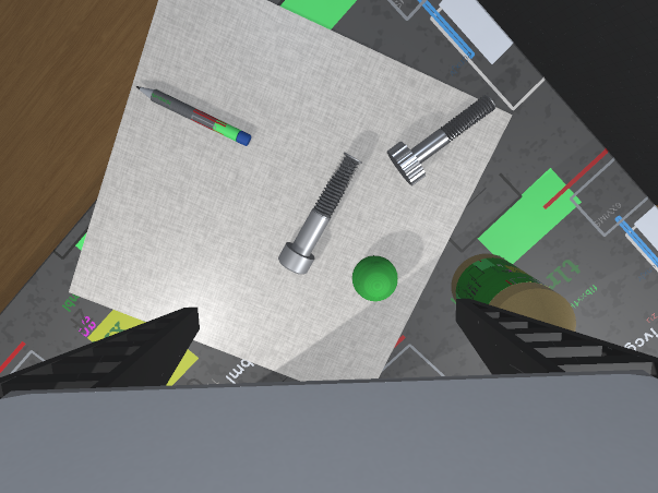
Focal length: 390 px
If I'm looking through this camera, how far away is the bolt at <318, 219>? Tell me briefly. The bolt at <318, 219> is at a depth of 349 mm.
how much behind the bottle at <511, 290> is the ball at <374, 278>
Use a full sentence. With the bottle at <511, 290> set to zero depth, the ball at <374, 278> sits at 47 mm.
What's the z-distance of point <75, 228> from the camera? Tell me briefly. Looking through the camera, point <75, 228> is about 379 mm away.
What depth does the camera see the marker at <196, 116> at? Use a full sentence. The marker at <196, 116> has a depth from the camera of 340 mm.
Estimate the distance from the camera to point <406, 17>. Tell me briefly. Point <406, 17> has a depth from the camera of 332 mm.
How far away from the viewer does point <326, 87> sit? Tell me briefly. The camera's distance to point <326, 87> comes out to 344 mm.
